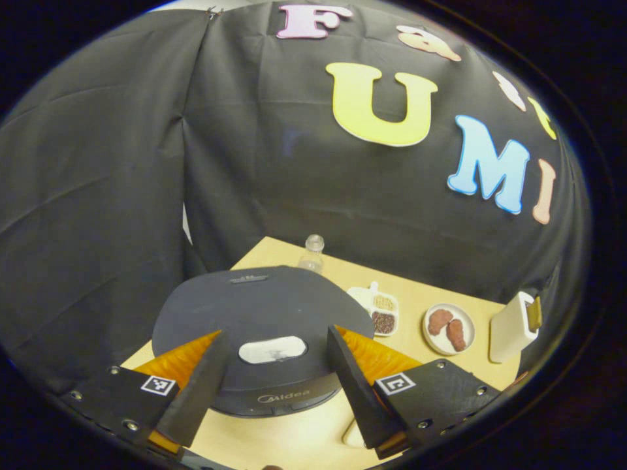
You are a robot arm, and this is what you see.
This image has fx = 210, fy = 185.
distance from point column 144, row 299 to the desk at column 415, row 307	1055 mm
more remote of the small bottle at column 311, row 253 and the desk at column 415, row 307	the desk
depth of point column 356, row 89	492 mm
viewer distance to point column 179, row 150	622 mm
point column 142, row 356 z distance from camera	285 mm
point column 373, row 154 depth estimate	593 mm
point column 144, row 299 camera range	630 mm
